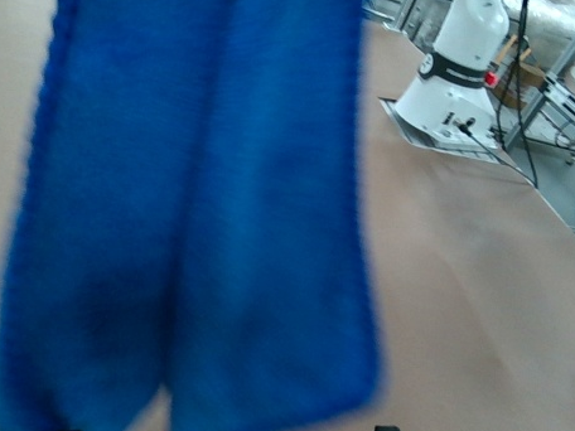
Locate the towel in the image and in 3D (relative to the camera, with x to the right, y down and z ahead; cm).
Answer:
(194, 197), at (-3.0, -0.6, 15.6)

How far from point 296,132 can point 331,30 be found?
0.093ft

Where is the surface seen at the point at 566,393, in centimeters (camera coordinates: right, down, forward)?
(32.6, 20.8, 56.8)

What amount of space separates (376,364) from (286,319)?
0.029 metres

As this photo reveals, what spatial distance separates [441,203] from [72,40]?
765 mm

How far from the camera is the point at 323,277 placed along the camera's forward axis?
0.468ft

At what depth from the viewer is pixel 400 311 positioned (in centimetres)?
58.7

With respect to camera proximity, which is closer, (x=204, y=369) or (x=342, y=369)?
(x=342, y=369)

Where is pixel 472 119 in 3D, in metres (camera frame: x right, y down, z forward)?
(0.370, -0.192, 1.016)

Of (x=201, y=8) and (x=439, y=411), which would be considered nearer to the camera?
(x=201, y=8)

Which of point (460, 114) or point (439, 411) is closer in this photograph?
point (439, 411)

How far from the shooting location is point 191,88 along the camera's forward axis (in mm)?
151

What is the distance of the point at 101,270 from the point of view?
0.486 ft

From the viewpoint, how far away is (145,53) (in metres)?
0.145

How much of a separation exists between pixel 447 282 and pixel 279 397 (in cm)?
55.7

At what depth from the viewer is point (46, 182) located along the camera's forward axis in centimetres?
13.6

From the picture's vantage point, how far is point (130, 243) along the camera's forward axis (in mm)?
153

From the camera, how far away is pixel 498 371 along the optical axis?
56.1cm
